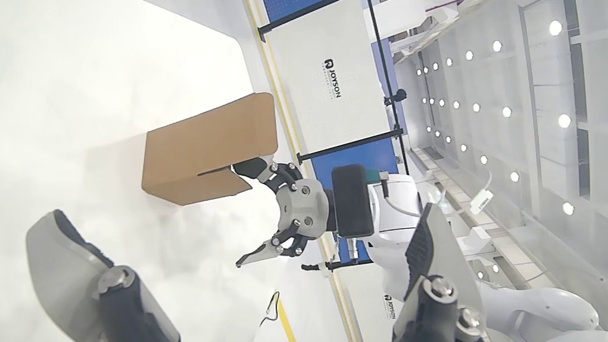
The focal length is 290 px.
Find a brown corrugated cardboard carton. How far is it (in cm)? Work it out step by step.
Pixel: (190, 156)
Endpoints: (197, 115), (227, 195)
Apparent size = sqrt((227 - 197)^2 + (195 - 115)^2) = 85 px
True size ≈ 10.3 cm
Depth = focal length * true size / apparent size = 290 * 10.3 / 85 = 35.1 cm
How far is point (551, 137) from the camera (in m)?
4.499
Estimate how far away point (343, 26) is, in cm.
262.7
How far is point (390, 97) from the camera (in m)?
2.832
